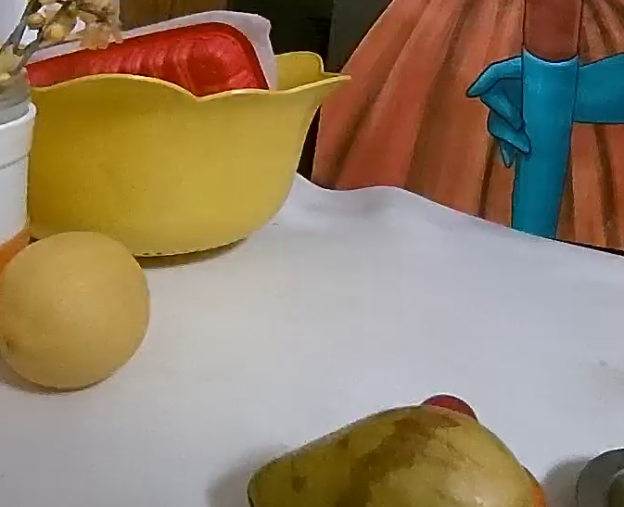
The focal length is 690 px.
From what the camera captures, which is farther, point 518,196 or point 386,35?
point 518,196

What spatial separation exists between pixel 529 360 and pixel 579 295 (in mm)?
119

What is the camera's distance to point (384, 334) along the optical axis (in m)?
0.315

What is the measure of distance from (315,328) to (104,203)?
0.366 feet

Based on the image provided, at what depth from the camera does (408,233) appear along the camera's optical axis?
450 millimetres

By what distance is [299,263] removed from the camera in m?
0.377

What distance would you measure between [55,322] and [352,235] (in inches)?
9.46

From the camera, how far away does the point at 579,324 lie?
1.207 ft

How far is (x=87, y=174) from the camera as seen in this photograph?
0.294 meters

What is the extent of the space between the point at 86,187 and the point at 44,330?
0.328 feet

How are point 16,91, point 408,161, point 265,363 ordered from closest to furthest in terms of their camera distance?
point 16,91 < point 265,363 < point 408,161

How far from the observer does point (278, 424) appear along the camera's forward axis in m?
0.238

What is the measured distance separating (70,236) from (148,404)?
6.7 centimetres

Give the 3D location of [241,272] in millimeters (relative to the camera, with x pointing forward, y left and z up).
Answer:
(354, 36, -9)

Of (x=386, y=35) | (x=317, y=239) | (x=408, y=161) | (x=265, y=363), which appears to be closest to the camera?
(x=265, y=363)

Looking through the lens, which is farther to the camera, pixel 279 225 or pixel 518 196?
pixel 518 196

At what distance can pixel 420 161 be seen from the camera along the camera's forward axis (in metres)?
0.768

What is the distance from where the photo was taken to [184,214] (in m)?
0.320

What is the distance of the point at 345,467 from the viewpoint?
0.509 feet

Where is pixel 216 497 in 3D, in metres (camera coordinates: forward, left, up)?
(0.197, 0.028, -0.073)

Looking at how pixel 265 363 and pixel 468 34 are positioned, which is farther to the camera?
pixel 468 34

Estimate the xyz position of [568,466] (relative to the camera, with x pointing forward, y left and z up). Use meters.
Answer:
(0.240, -0.099, -0.075)

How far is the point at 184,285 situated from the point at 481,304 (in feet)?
0.519
